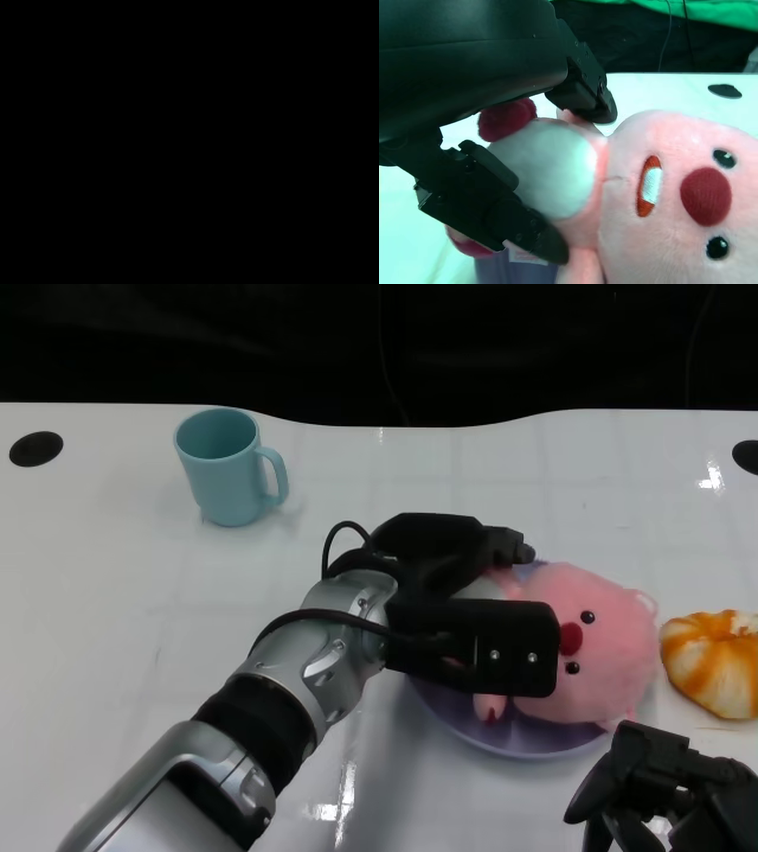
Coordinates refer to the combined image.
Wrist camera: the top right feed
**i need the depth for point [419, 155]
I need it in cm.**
7 cm or so.

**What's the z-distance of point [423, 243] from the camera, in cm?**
About 19 cm.

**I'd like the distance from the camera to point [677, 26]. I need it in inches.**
Roughly 26 in from the viewpoint.

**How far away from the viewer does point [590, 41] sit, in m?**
I'd estimate 0.70 m.

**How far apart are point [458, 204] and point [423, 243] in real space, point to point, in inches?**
approx 6 in

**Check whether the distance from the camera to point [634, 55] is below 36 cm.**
no

